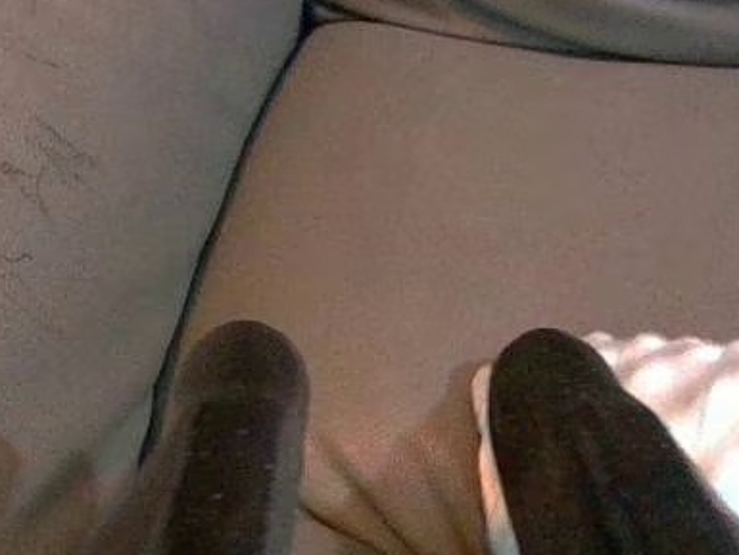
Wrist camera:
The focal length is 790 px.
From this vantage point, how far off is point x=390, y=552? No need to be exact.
10 inches

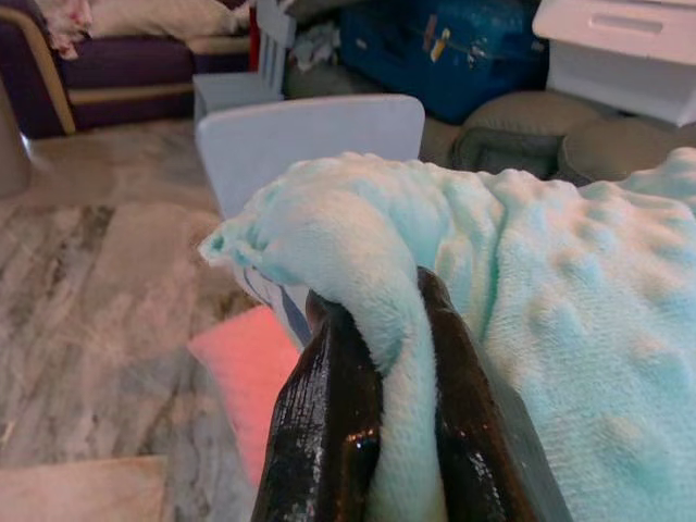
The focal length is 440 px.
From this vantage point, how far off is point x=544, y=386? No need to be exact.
3 inches

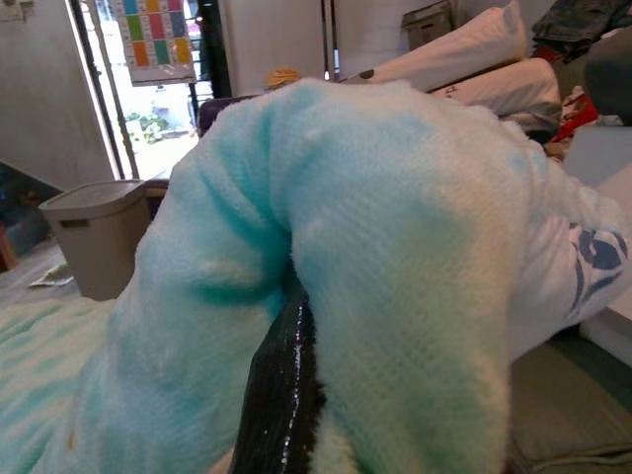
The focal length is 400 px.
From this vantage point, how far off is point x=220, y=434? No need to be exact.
3 inches

